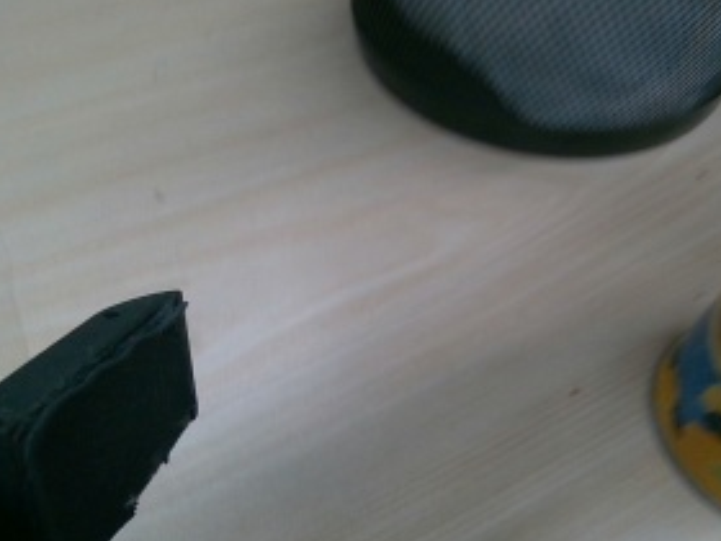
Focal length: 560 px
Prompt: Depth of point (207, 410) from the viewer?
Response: 18 cm.

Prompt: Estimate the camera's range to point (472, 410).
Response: 17 cm.

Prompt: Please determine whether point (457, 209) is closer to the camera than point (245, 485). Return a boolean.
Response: False

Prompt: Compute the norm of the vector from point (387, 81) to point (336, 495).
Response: 18 cm.

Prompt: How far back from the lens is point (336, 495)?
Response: 16 cm.

